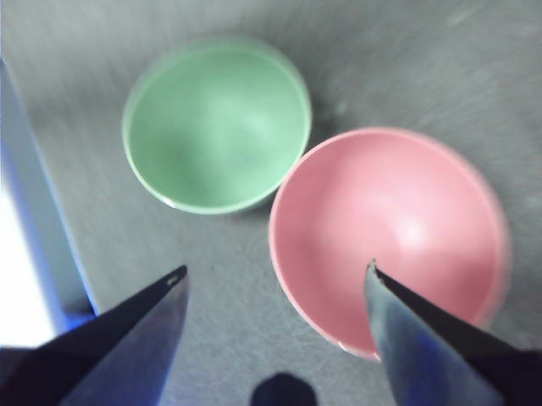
range to the spot at (215, 157): 364mm
the spot at (338, 157) z distance from camera: 286mm
real distance the spot at (96, 227) to the spot at (470, 221): 318mm
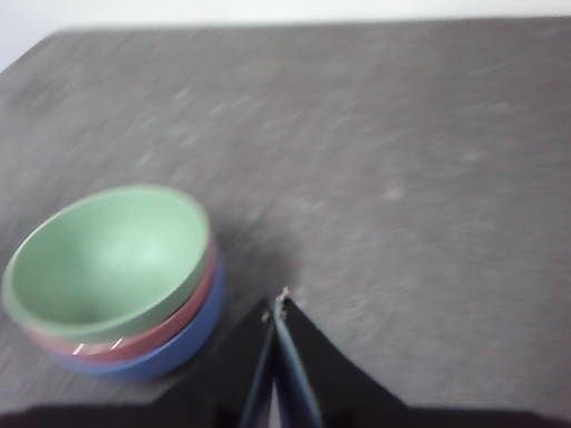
range to the spot at (41, 115): 767mm
the spot at (283, 76) z distance from camera: 688mm
real distance the spot at (64, 166) to the spot at (283, 76): 318mm
